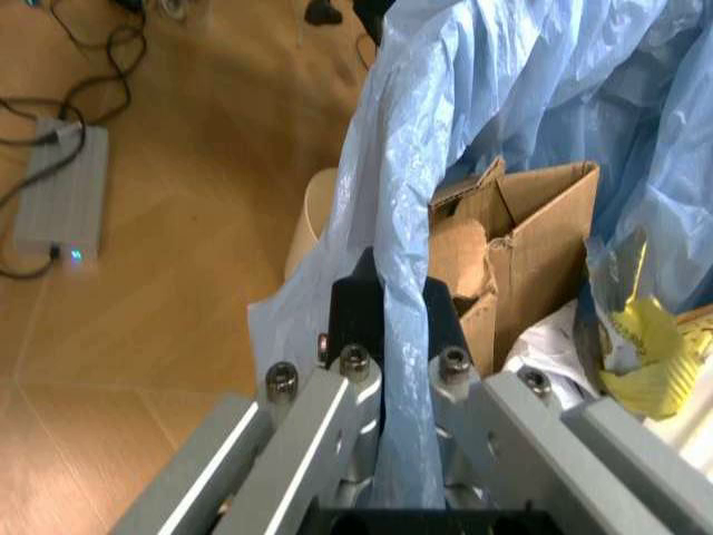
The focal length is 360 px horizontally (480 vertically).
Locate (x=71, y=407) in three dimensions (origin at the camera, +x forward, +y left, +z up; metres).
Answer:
(0.691, 0.546, -0.198)

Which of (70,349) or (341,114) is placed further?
(341,114)

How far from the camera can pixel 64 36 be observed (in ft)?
3.196

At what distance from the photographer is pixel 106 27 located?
1050 millimetres

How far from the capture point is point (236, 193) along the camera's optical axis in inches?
41.05

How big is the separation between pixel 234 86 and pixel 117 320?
0.695m

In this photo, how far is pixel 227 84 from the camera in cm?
118.6

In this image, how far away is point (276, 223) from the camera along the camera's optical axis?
3.481ft

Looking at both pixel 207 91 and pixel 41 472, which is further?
pixel 207 91

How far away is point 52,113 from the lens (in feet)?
2.888

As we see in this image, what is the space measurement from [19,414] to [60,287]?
0.650ft

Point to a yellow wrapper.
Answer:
(640,346)

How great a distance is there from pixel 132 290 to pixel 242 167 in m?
0.416

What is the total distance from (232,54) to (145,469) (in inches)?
40.20

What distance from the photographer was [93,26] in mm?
1030

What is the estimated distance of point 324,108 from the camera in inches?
53.85

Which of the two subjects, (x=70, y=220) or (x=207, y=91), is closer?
(x=70, y=220)

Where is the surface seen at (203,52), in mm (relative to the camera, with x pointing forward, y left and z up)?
(1186, 498, 545)
